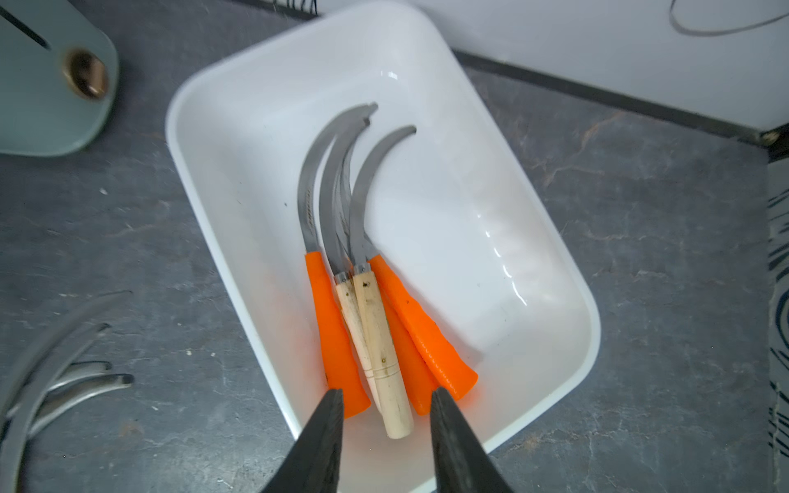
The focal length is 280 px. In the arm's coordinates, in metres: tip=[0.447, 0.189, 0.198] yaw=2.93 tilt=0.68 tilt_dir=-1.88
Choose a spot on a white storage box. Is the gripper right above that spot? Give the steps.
White storage box: pixel (469, 255)
Where the gripper would land: (376, 348)
Gap right in the image ≈ 0.098 m
Gap up in the image ≈ 0.082 m
Image right, in the arm's axes = (cos(yaw), sin(yaw)) = (cos(2.93), sin(2.93)) = (-0.978, 0.210)
Image up, in the arm's axes = (-sin(yaw), cos(yaw)) = (-0.210, -0.978)
Move = gap right * image right + gap up * image up = 0.098 * (-0.978, 0.210) + 0.082 * (-0.210, -0.978) = (-0.113, -0.060) m
New position = tip + move = (0.447, 0.189) + (-0.113, -0.060) = (0.334, 0.129) m
Length of the move = sqrt((-0.113)^2 + (-0.060)^2) = 0.128 m
Lined up (within 0.02 m)? 0.128 >= 0.02, so no
